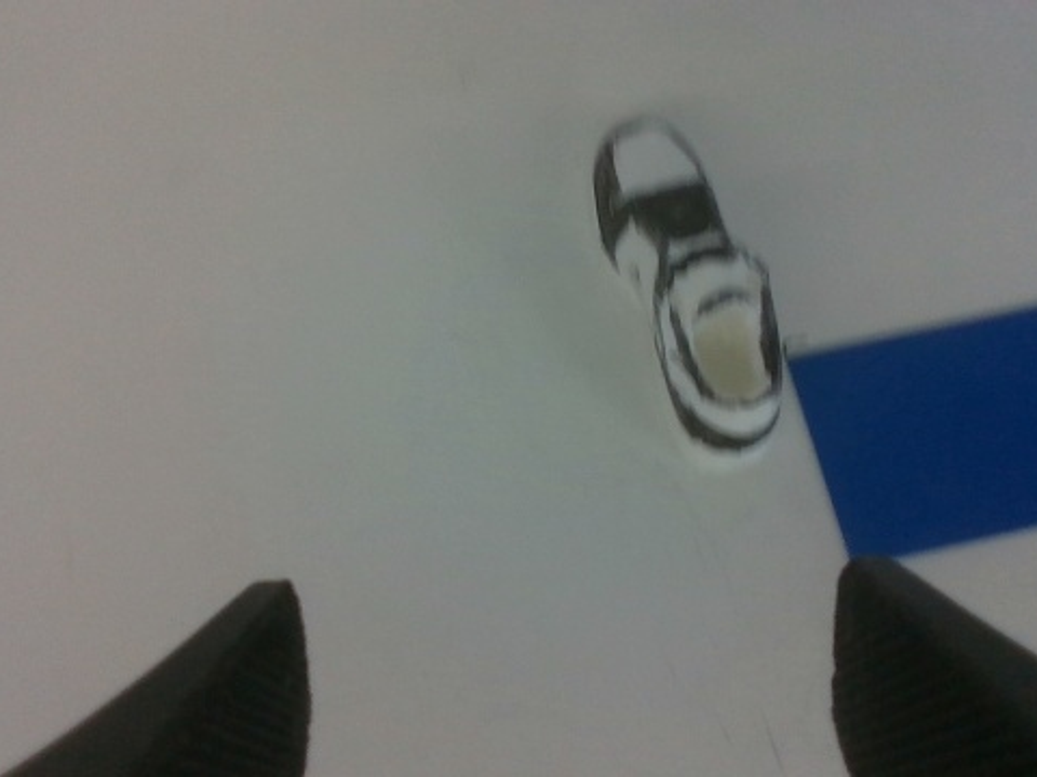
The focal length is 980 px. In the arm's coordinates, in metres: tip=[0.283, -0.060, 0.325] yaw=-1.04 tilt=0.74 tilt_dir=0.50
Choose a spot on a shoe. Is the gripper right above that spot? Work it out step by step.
Shoe: pixel (698, 279)
Spot straight below the gripper: (560, 718)
Error right in the image: about 0.059 m
Error up in the image: about 0.153 m
Image right, in the arm's axes = (cos(yaw), sin(yaw)) = (cos(-1.04), sin(-1.04)) = (0.506, -0.862)
Image up, in the arm's axes = (-sin(yaw), cos(yaw)) = (0.862, 0.506)
Move = error right * image right + error up * image up = 0.059 * (0.506, -0.862) + 0.153 * (0.862, 0.506) = (0.162, 0.027) m
Goal = tip + move = (0.283, -0.060) + (0.162, 0.027) = (0.445, -0.033) m
Length of the move = sqrt(0.162^2 + 0.027^2) = 0.164 m
Lined up (within 0.02 m)? 0.164 >= 0.02, so no
